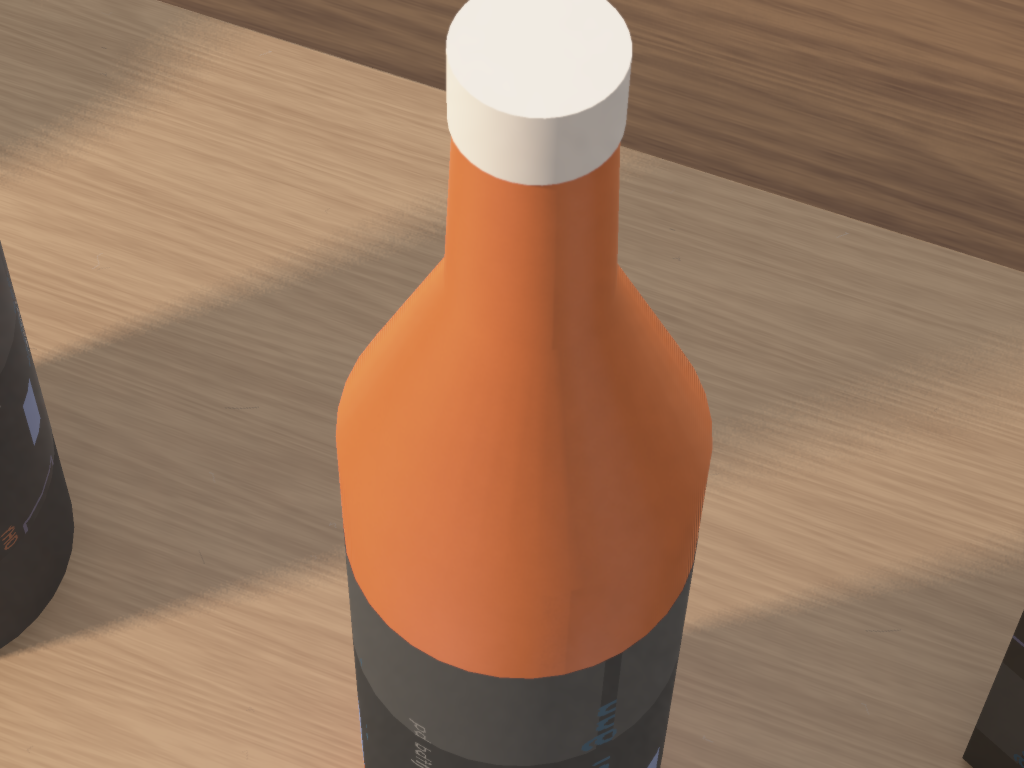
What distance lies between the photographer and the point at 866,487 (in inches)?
27.13

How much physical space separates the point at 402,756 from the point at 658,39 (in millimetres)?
1417

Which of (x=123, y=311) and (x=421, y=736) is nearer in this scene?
(x=421, y=736)

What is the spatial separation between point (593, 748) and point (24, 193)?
0.31m

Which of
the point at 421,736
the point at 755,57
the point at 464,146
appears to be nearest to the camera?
the point at 464,146

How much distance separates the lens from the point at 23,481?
616 mm

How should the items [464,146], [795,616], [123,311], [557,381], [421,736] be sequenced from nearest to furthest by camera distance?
[464,146]
[557,381]
[421,736]
[795,616]
[123,311]

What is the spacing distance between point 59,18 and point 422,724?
0.35 meters

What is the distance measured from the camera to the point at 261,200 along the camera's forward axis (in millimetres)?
743

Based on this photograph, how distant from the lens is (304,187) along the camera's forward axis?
74.7 cm

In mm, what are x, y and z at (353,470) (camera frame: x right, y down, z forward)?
(-31, 17, 467)

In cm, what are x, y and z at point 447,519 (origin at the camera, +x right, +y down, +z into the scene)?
(-1.2, 2.6, 45.1)

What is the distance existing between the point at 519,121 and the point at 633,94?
151.4cm

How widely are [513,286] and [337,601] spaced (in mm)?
270

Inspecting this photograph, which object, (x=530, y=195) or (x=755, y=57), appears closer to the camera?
(x=530, y=195)

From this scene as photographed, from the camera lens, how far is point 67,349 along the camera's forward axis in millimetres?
711

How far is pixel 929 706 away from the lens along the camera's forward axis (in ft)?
2.13

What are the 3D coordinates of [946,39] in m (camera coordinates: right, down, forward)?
(0.350, -0.278, 1.911)

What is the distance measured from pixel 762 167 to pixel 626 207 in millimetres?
1108

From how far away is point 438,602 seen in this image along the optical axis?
1.535 feet

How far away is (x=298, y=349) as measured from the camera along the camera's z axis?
0.71m

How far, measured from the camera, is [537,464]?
1.445 feet

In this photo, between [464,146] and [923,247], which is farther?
[923,247]
